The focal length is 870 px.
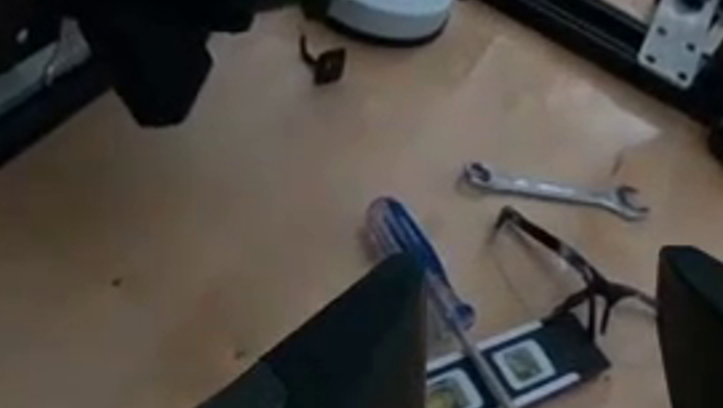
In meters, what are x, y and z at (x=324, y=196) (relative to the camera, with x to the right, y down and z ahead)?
(-0.021, -0.006, 0.529)

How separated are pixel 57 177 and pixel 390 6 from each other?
27.0 centimetres

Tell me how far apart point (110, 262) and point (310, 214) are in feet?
0.380

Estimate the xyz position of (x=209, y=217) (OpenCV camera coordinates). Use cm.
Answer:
(-8.3, 0.6, 49.4)

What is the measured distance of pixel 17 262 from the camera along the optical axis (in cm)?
44.3

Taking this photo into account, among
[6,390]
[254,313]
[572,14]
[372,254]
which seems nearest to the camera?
[6,390]

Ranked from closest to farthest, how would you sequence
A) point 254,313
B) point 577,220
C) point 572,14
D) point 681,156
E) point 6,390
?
point 6,390
point 254,313
point 577,220
point 681,156
point 572,14

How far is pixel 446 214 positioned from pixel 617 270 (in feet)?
0.393

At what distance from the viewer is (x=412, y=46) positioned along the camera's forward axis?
25.83 inches

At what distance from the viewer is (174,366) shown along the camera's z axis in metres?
0.429

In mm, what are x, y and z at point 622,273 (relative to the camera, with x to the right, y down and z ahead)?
(172, 45, 556)

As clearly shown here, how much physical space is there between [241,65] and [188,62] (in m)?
0.205

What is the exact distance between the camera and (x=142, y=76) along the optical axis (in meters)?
0.366

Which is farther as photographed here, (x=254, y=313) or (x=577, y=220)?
(x=577, y=220)

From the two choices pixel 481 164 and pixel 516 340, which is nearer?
pixel 516 340

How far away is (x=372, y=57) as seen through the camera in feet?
2.079

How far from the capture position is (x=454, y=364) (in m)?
0.456

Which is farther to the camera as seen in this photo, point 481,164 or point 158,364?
point 481,164

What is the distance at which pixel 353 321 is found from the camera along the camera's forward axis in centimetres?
8.4

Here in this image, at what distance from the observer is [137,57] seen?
360 mm

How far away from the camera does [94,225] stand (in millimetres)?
471

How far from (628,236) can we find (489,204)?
0.103 meters

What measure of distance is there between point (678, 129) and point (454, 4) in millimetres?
215
